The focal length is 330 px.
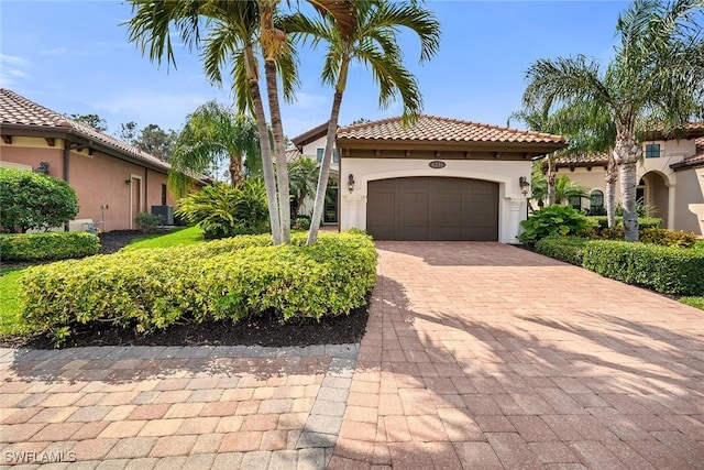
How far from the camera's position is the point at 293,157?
24.5 metres

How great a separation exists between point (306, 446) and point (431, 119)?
1455 centimetres

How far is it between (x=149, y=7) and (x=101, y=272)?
3.33m

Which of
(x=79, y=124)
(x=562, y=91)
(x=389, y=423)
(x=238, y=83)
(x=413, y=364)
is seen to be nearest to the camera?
(x=389, y=423)

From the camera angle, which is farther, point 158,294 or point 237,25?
point 237,25

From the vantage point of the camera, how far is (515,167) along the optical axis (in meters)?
12.3

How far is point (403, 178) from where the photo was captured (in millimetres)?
12539

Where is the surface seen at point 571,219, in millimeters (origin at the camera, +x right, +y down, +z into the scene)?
(7374, -517, 11148)

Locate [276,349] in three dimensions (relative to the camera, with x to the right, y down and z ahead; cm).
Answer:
(-79, 120, 349)

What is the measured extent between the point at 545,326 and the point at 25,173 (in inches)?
464

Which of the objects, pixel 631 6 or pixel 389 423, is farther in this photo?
pixel 631 6

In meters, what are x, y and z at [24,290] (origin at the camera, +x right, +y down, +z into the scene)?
(-3.50, 0.59, 3.55)

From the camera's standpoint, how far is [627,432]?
89.7 inches

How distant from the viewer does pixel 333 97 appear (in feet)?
18.5

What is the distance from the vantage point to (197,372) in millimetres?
3029

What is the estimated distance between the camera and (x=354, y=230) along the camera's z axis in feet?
31.0

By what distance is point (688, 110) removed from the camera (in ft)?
25.4

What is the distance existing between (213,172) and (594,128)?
62.5 ft

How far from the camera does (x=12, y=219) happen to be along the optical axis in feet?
26.3

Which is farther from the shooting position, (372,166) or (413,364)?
(372,166)

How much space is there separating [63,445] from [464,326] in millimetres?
3905

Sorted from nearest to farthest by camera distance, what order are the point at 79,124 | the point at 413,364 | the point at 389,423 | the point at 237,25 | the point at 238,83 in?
the point at 389,423, the point at 413,364, the point at 237,25, the point at 238,83, the point at 79,124

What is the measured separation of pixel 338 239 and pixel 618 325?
4367mm
